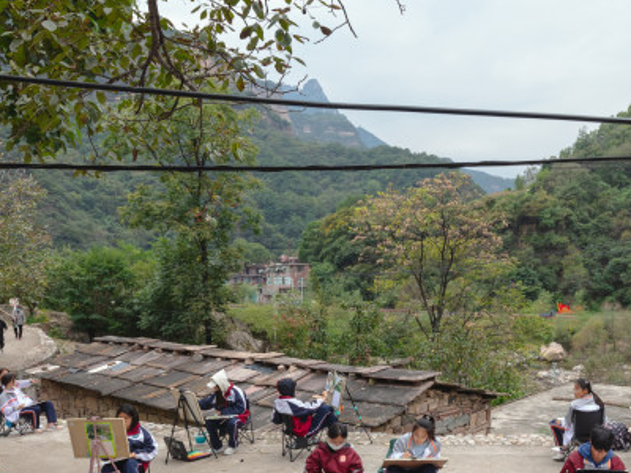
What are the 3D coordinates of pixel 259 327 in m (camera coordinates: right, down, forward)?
(-2.41, 4.17, 29.89)

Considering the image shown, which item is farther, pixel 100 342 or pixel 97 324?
pixel 97 324

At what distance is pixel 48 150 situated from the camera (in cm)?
617

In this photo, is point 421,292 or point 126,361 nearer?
point 126,361

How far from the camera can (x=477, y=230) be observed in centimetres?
2161

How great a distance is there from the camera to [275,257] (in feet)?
220

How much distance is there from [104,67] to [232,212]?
64.5 ft

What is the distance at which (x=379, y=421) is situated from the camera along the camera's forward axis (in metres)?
10.7

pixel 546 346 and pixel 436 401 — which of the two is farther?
pixel 546 346

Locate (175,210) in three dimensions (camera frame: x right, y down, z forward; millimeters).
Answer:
(-4956, -874, 25135)

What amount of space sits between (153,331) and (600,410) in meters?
23.4

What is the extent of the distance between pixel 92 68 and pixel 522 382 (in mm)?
19540

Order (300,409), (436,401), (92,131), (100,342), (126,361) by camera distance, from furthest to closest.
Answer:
(100,342)
(126,361)
(436,401)
(300,409)
(92,131)

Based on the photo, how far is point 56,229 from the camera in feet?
177

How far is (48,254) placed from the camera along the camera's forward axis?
1134 inches

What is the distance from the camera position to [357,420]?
10.8 metres

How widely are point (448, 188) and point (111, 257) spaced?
17952 millimetres

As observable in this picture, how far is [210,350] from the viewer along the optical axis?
1580cm

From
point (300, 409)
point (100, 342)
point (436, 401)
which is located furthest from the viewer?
point (100, 342)

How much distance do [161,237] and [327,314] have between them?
7.69m

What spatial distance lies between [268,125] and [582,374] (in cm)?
5394

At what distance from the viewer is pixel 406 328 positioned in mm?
22993

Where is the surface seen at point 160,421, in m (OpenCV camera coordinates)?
(-3.17, 3.90, 13.95)
